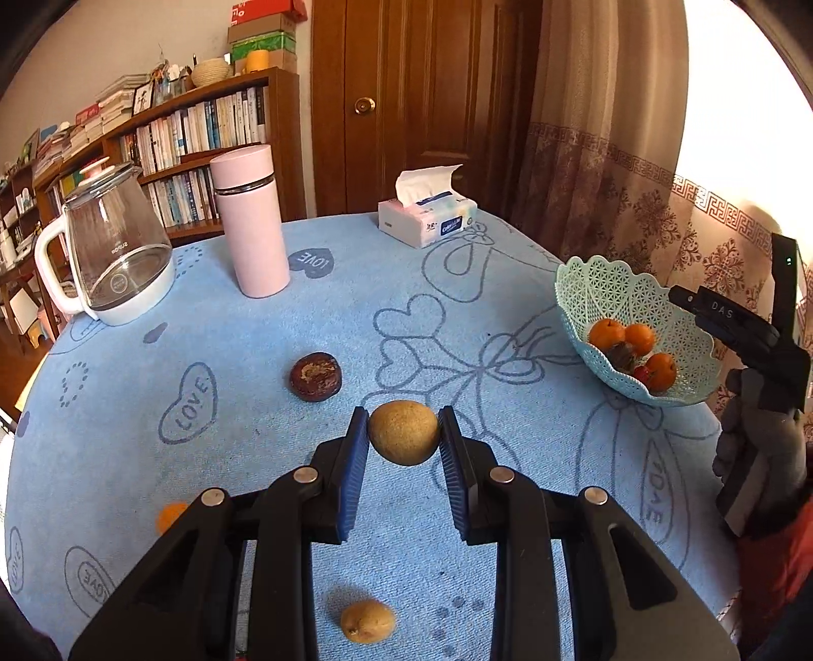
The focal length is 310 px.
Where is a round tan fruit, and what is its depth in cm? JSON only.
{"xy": [404, 439], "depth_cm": 10.4}
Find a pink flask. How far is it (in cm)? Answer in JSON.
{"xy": [252, 219], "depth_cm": 26.6}
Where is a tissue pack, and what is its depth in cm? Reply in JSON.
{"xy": [427, 211], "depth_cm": 39.7}
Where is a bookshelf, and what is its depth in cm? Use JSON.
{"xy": [204, 132], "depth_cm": 75.8}
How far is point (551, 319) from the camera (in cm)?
31.3
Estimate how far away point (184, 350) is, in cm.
25.2
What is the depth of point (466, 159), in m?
1.048
